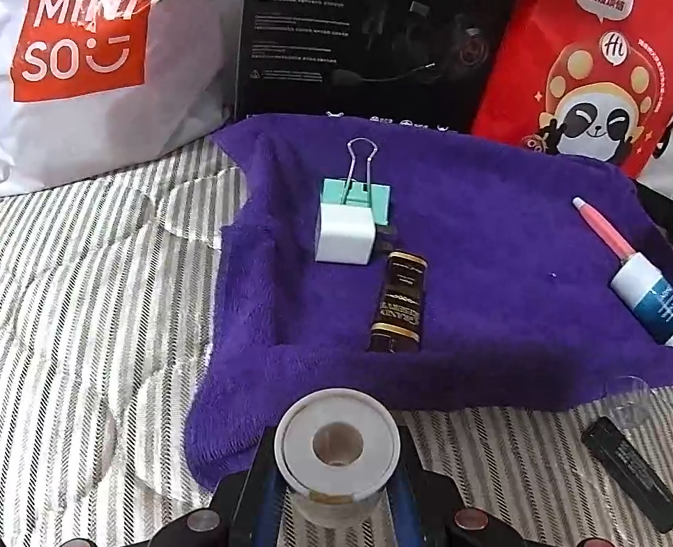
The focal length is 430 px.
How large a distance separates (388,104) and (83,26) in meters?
0.242

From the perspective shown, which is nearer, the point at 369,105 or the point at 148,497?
the point at 148,497

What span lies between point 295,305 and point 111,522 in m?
0.126

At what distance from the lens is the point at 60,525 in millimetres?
122

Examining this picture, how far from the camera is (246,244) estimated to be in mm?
187

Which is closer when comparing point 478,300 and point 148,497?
point 148,497

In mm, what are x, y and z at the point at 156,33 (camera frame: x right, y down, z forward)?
(-102, -142, 204)

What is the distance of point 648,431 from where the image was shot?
19.5cm

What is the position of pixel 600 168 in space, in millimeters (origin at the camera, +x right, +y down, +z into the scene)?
(250, -109, 347)

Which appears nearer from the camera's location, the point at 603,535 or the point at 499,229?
the point at 603,535

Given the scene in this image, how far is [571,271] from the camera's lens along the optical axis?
27.8 centimetres

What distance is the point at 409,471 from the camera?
0.291 feet

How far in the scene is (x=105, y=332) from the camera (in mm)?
191

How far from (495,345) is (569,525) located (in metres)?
0.102

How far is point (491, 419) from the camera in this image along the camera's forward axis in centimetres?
18.8

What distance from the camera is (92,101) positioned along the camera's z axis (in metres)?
0.217

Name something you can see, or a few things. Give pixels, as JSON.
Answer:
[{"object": "small white-lidded clear jar", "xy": [337, 460]}]
